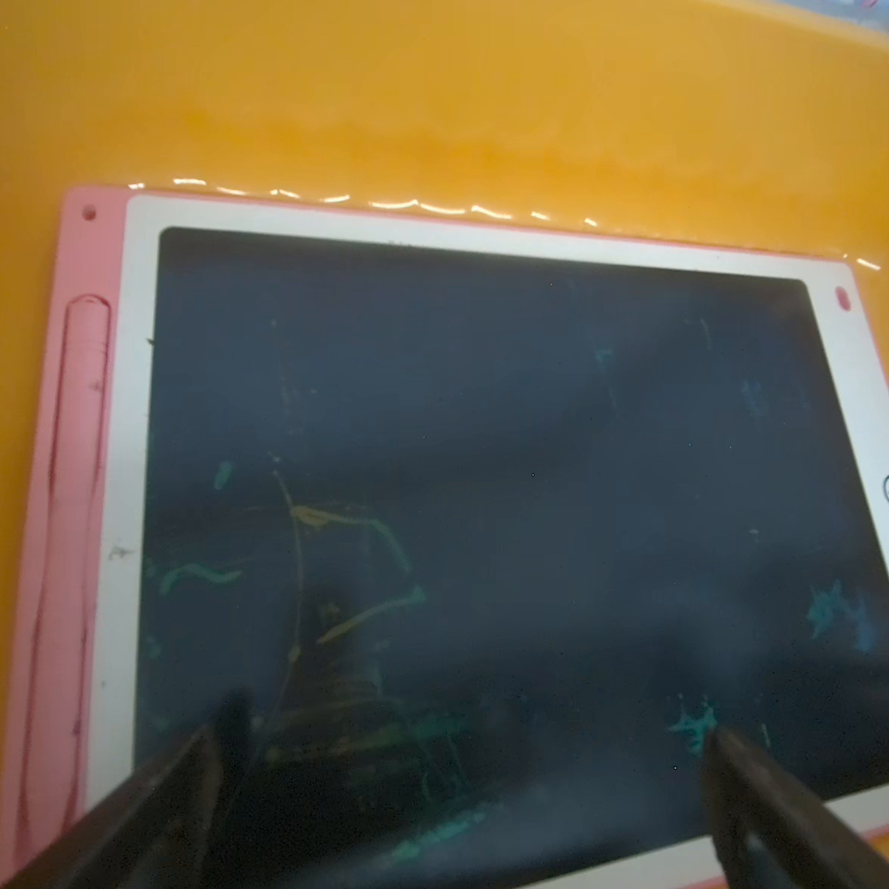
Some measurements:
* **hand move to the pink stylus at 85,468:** left: 8.9 centimetres, up: 3.2 centimetres, forward: 4.4 centimetres
